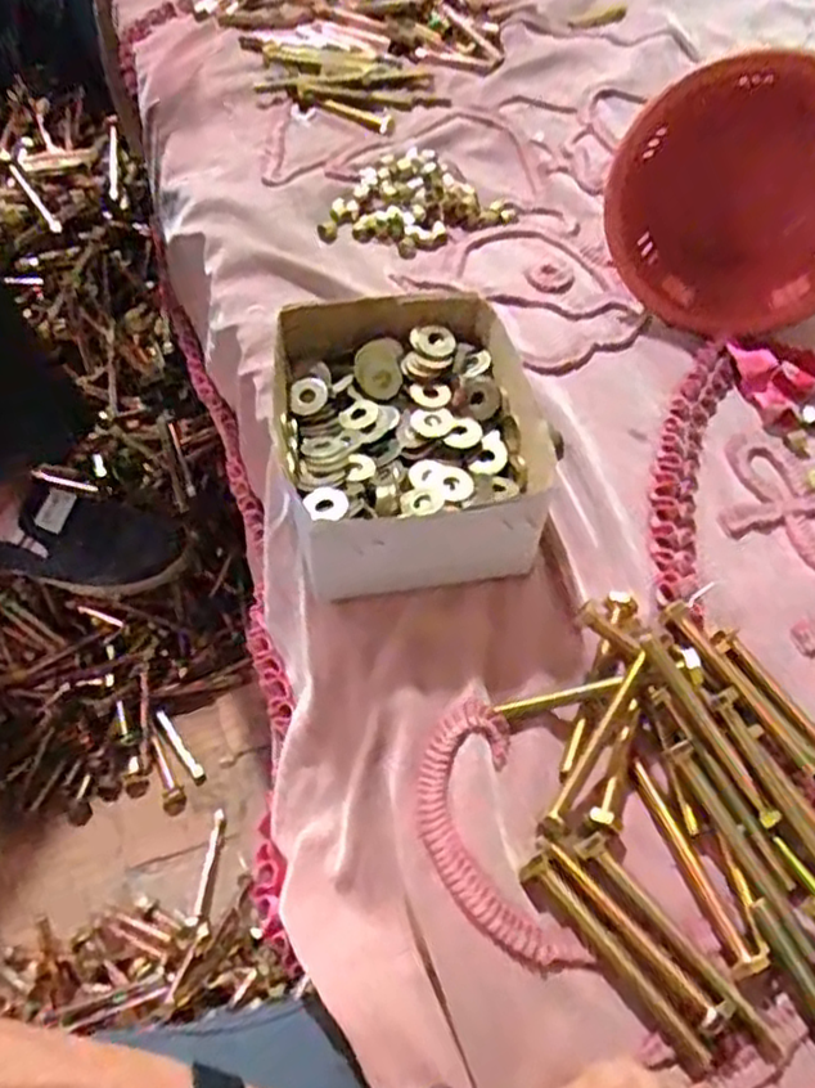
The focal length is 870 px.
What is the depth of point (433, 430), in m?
0.48
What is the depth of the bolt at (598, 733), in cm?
42.7
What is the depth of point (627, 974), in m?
0.37
